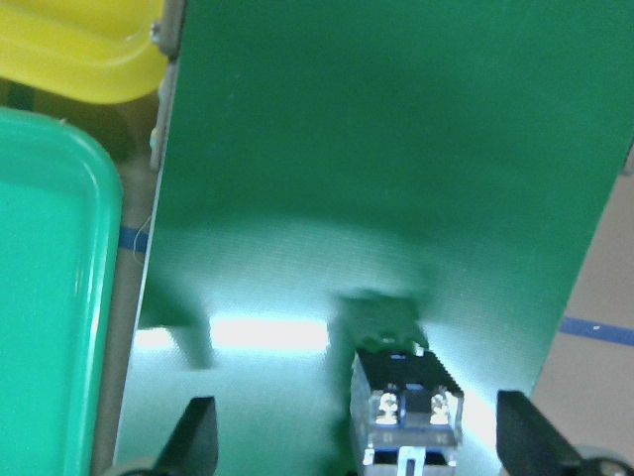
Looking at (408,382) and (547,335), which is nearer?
(408,382)

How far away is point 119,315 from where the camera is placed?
8.57 inches

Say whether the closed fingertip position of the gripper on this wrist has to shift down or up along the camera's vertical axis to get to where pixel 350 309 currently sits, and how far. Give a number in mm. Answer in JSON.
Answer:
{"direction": "up", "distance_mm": 34}

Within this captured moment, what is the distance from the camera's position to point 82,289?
0.642 feet

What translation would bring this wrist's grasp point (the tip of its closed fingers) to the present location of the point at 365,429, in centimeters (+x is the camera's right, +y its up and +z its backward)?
(0.3, -0.2, 1.4)

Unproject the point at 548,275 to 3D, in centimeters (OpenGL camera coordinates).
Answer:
(8.1, -1.4, -16.5)

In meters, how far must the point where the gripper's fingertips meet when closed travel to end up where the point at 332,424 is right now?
0.02

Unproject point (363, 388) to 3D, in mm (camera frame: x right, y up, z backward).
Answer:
(13, -50, -150)

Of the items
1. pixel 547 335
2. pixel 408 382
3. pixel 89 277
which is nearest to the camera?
pixel 408 382

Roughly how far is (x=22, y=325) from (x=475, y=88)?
0.22 metres

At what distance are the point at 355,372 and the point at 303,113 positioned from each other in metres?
0.09

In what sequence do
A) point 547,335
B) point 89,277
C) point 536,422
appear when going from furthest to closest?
1. point 89,277
2. point 547,335
3. point 536,422

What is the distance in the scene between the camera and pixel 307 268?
0.503ft

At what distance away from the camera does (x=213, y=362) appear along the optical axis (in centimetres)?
15.8

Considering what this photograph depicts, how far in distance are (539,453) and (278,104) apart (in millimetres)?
119

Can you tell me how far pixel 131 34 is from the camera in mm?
183

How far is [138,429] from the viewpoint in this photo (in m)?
0.16

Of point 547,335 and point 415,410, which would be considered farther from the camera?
point 547,335

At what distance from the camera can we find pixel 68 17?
0.591 ft

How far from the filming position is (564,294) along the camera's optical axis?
167mm

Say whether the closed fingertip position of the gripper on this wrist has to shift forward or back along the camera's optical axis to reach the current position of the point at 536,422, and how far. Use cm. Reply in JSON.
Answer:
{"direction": "back", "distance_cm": 3.6}

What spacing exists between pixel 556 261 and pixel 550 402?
0.15 metres

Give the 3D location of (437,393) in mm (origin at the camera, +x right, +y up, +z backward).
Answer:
(36, -50, -144)

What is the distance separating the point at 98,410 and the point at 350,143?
0.19m

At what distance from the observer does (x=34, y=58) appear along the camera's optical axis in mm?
161

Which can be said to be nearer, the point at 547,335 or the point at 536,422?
the point at 536,422

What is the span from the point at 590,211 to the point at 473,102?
0.194 feet
